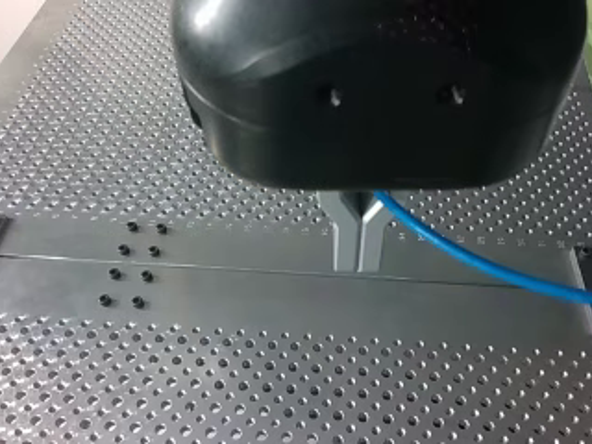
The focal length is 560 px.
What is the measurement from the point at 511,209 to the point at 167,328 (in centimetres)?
37.3

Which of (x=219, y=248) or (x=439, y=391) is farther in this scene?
(x=219, y=248)

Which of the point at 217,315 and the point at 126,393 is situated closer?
the point at 126,393

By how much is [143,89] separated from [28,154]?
0.17m

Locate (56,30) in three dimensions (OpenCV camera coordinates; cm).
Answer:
(-34.5, -27.5, 83.4)

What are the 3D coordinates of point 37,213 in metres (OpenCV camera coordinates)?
(-0.269, -0.008, 0.598)

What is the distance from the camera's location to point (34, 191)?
0.62 metres

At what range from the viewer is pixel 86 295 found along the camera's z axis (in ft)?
1.74

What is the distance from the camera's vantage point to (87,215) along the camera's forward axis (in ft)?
1.95

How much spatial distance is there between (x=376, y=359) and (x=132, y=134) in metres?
0.40

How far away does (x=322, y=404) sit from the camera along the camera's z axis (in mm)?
457

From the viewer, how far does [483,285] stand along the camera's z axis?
1.742 feet

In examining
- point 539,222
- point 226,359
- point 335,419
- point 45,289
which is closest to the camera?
point 335,419

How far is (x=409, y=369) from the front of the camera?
0.47m

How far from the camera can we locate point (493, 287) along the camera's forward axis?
0.53 meters

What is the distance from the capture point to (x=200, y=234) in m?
0.58

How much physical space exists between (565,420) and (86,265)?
449mm

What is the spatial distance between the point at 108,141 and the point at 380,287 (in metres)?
0.37

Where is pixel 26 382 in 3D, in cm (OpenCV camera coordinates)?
(-22.3, 13.3, 47.2)

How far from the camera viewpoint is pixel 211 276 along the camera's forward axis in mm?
541

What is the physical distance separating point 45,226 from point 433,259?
1.298ft

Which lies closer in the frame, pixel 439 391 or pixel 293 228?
pixel 439 391

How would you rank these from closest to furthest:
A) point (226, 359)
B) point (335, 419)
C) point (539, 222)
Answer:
point (335, 419)
point (226, 359)
point (539, 222)
